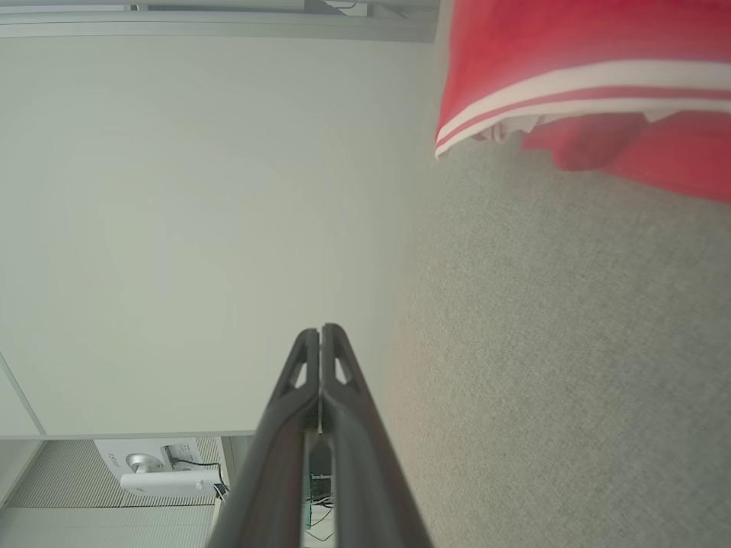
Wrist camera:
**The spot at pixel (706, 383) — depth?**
About 0.134 m.

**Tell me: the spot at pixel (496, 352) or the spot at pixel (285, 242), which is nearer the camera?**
The spot at pixel (496, 352).

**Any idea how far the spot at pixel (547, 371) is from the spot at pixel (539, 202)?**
About 0.087 m.

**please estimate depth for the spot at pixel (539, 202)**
About 0.205 m.

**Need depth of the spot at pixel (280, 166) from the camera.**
About 0.621 m.

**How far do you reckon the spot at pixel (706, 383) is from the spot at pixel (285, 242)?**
About 0.620 m.

